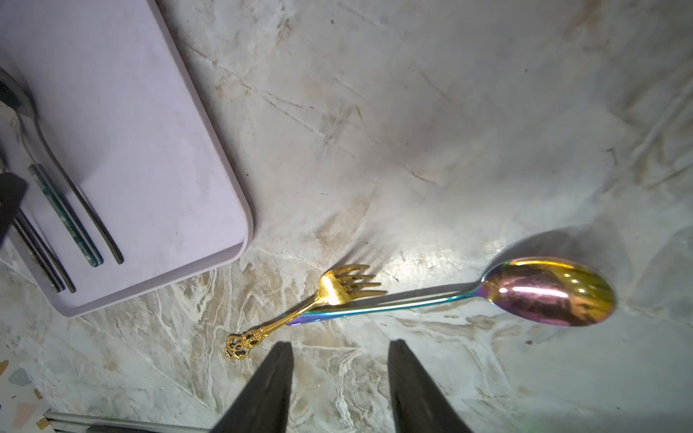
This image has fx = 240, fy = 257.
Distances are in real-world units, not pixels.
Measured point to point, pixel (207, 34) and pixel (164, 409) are 43.9 cm apart.
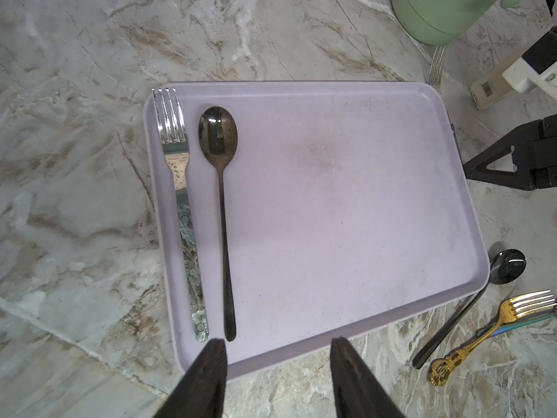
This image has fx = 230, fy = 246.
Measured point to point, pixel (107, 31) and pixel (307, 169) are 23.8 cm apart.
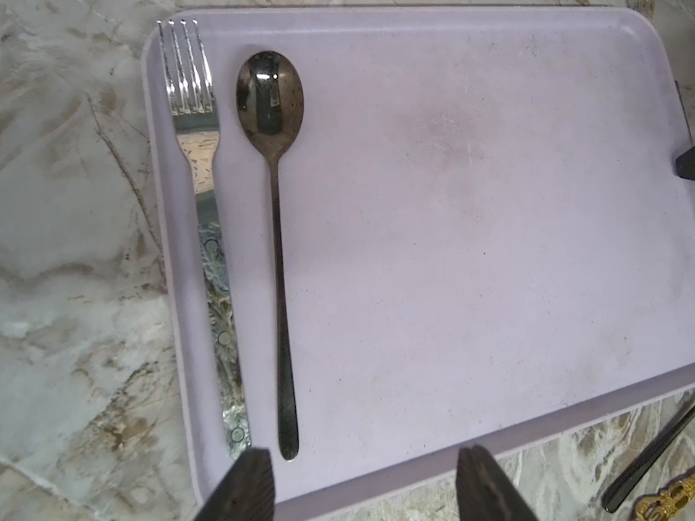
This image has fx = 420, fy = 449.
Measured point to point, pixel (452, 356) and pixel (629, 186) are 18.4 cm apart.
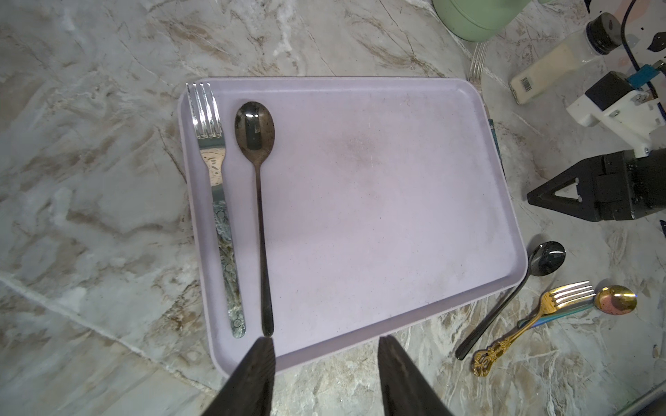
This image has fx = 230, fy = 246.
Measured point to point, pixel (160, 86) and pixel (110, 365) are 23.0 cm apart.
